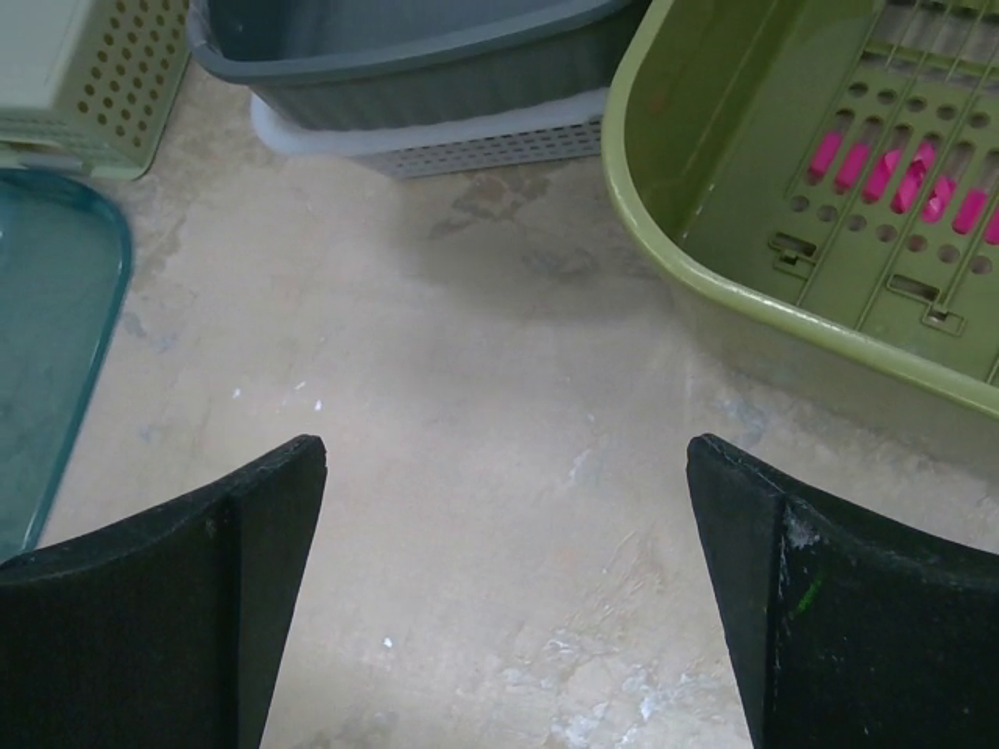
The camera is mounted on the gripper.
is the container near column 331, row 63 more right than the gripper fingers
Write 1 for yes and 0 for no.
0
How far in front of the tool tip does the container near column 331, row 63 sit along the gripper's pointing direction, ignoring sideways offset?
Still 0.186 m.
